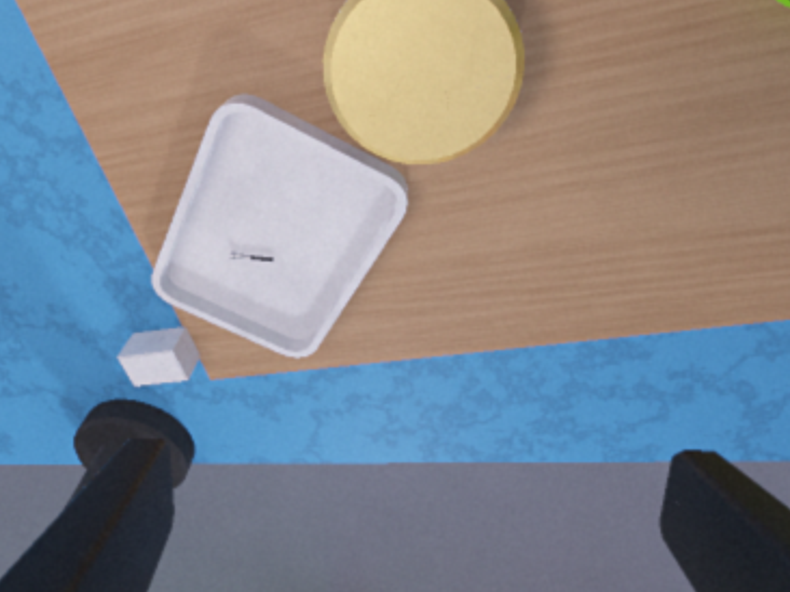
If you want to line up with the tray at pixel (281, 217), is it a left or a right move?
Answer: left
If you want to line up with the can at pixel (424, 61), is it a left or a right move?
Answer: right
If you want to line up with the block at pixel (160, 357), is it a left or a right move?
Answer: left
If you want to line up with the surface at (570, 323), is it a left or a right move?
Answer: right
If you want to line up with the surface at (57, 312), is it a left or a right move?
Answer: left
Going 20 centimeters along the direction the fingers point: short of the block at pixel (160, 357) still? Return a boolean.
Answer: true
